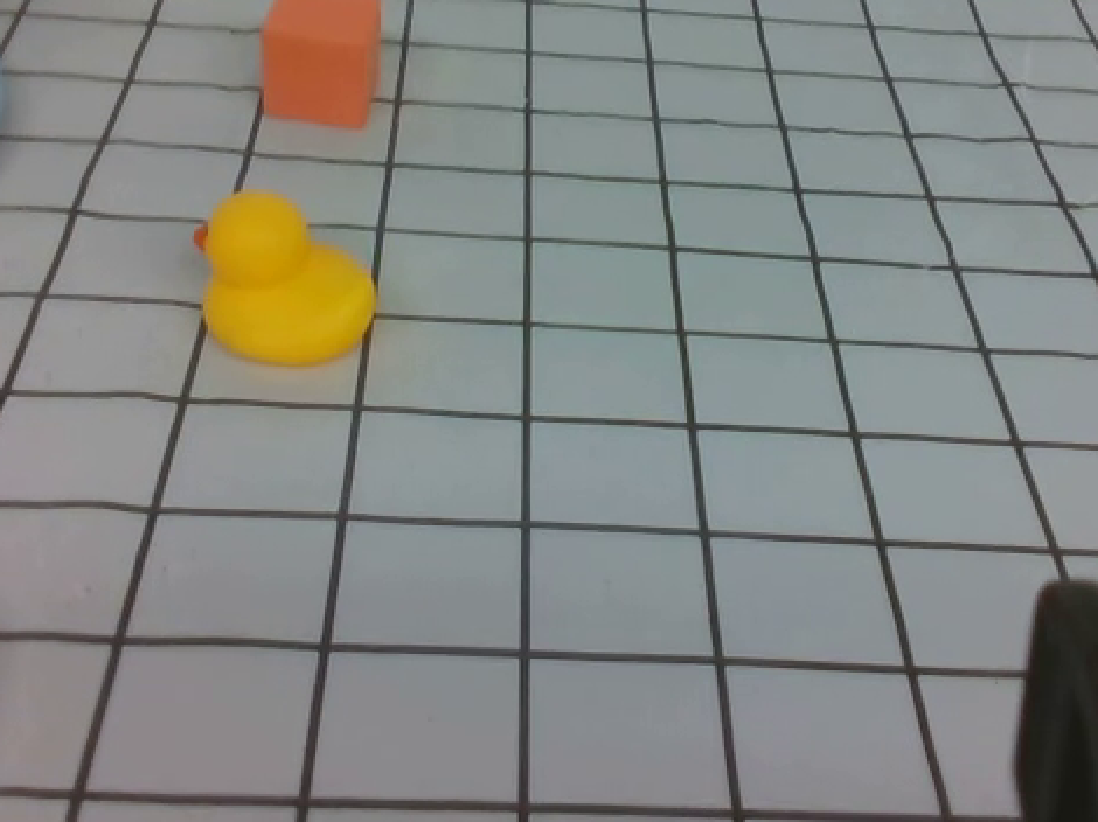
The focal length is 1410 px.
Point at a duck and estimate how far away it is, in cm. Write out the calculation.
Location: (288, 302)
Opposite edges: (202, 224), (342, 351)
Apparent size = √((342 - 202)² + (351 - 224)²) = 189 px
Physical size ≈ 5.1 cm
Depth = focal length × physical size / apparent size = 1410 × 5.1 / 189 = 38.0 cm
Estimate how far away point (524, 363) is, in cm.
40.4
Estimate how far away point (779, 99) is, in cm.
51.9
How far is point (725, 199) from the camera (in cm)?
47.1
